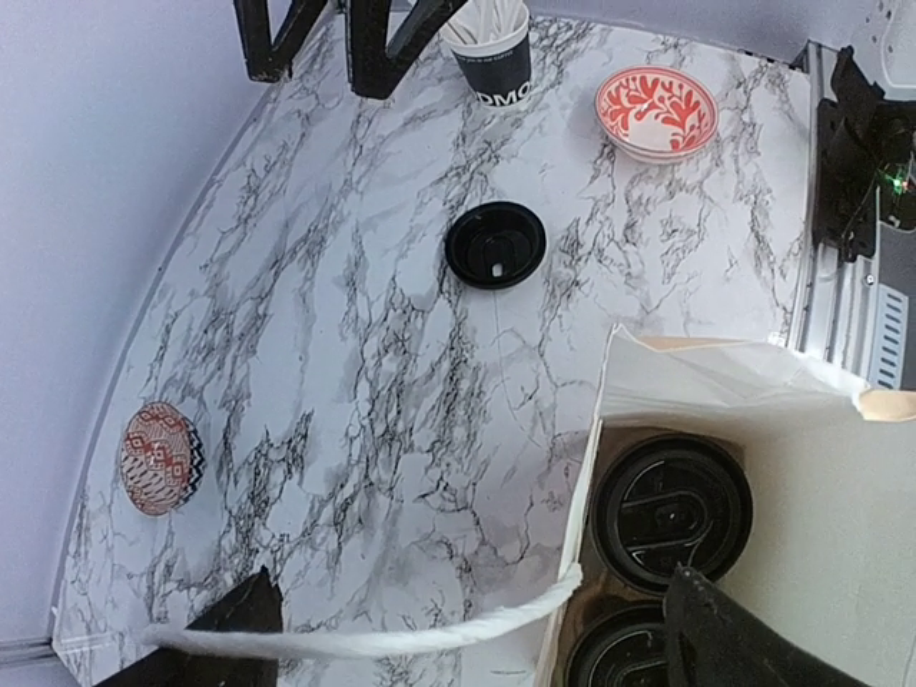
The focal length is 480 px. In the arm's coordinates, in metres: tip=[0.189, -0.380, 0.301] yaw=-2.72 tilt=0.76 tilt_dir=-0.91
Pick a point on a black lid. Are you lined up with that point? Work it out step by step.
Black lid: at (497, 242)
Where the gripper would land if lowered straight down: (553, 527)
Gap right in the picture ≈ -0.035 m
Gap up in the picture ≈ 0.247 m
Picture right, in the arm's axes = (cos(yaw), sin(yaw)) = (cos(-2.72), sin(-2.72)) = (-0.912, -0.409)
Picture up, in the arm's axes = (-sin(yaw), cos(yaw)) = (0.409, -0.912)
Move = gap right × picture right + gap up × picture up = -0.035 × (-0.912, -0.409) + 0.247 × (0.409, -0.912) = (0.133, -0.211) m
New position = tip + move = (0.189, -0.380) + (0.133, -0.211) = (0.322, -0.591) m
Distance to move = √(0.133² + (-0.211)²) = 0.249 m
Lined up (within 0.02 m)? 0.249 ≥ 0.02, so no
